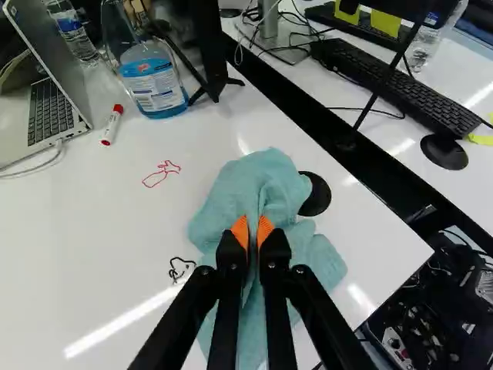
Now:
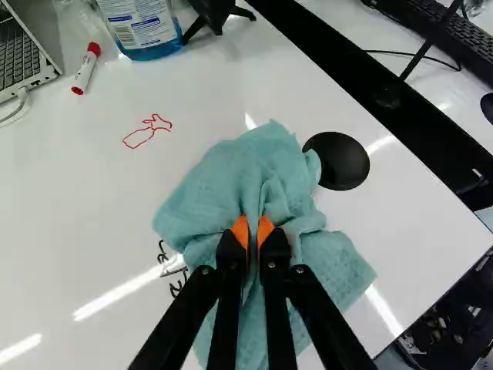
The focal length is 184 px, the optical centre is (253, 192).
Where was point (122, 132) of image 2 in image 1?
[142, 175]
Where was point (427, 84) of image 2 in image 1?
[377, 131]
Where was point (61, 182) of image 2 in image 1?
[92, 215]
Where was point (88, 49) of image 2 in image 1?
[114, 109]
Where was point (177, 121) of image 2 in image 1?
[185, 164]
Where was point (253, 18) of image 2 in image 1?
[243, 84]
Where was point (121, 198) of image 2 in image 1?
[141, 226]
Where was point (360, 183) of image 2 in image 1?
[325, 208]
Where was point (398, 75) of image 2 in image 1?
[352, 125]
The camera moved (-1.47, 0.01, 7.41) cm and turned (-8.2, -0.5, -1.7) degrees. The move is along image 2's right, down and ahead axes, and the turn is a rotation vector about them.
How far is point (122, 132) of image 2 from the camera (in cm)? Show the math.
Same point in image 1: (142, 175)
Lens distortion: small
Without the rotation = (142, 175) rotated by (8.2, 0.5, 1.7) degrees = (142, 145)
Disparity in x = 142 − 122 = 20 px
Pixels from centre = 142 − 253 = -111 px
Depth = (focal length × move right − pixels from centre × move ahead) / disparity = (184 × (-1.47) − (-111) × 7.41) / 20 = (-270.48 − (-822.51)) / 20 = 552.03 / 20 = 27.6 cm
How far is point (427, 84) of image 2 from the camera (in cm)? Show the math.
Same point in image 1: (377, 131)
Lens distortion: too large to triangulate
Depth ≈ 28.8 cm
